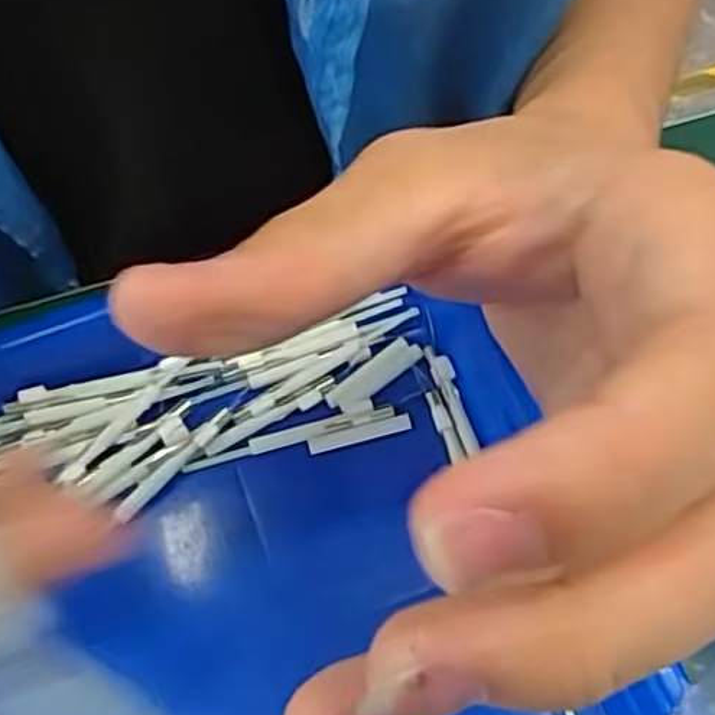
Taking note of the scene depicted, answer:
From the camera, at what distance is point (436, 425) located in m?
0.28

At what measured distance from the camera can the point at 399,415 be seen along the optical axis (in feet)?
0.91

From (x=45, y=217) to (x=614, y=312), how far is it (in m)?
0.22

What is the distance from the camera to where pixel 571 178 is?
5.74 inches

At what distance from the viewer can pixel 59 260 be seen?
1.017 feet

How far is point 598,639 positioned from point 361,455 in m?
0.18

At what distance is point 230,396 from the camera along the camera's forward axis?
0.28 metres

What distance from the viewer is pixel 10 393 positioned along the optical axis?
28.1 centimetres

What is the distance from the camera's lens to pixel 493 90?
0.28 m

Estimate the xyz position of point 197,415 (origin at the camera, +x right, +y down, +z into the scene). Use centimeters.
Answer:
(-5.1, 1.9, 27.9)

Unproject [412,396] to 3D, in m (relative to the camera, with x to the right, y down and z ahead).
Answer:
(0.018, 0.013, 0.280)

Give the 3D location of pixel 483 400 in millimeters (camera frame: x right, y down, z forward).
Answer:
(40, 14, 271)

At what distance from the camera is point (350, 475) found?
10.83 inches

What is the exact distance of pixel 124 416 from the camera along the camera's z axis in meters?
0.28
